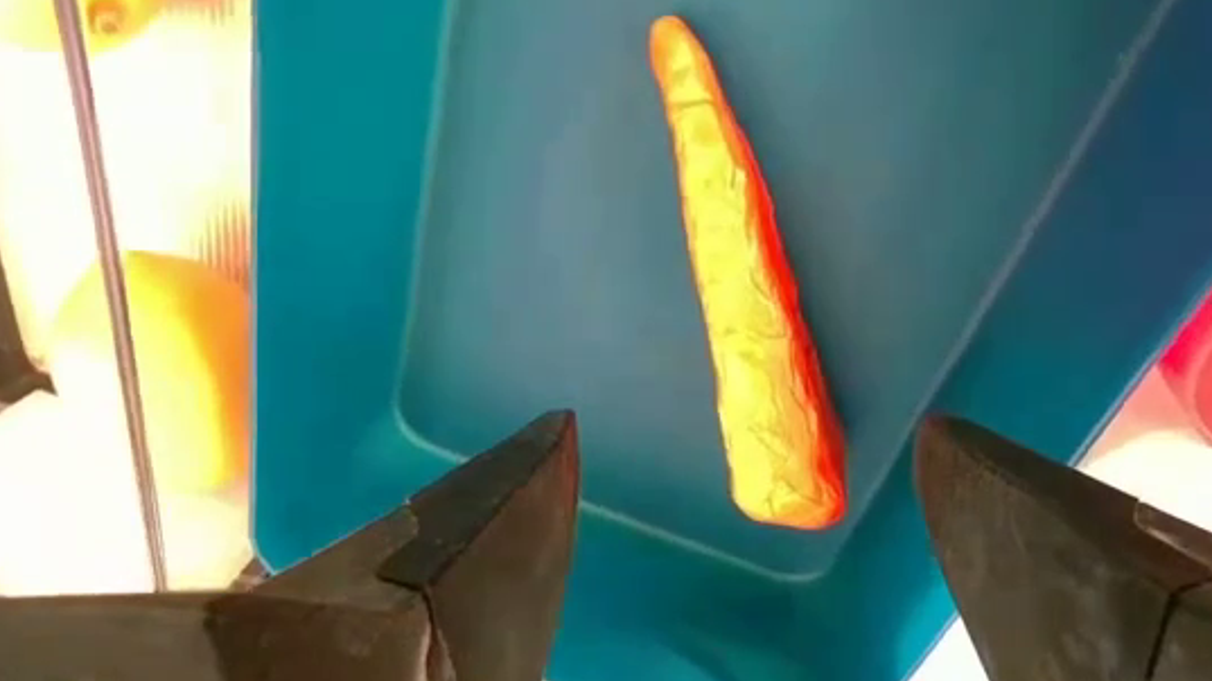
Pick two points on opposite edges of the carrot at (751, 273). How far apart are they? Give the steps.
Actual span ~ 13.0 cm
Endpoints: (712, 62), (798, 528)
Span in pixels = sqrt((798 - 712)**2 + (528 - 62)**2) = 474 px
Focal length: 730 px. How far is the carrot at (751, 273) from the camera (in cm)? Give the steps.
Distance = focal length * actual span / span in pixels = 730 * 13.0 / 474 = 20.0 cm
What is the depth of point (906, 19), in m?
0.180
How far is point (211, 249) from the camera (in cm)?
25.1
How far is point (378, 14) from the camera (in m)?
0.171
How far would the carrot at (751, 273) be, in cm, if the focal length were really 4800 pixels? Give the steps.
Distance = focal length * actual span / span in pixels = 4800 * 13.0 / 474 = 131.6 cm
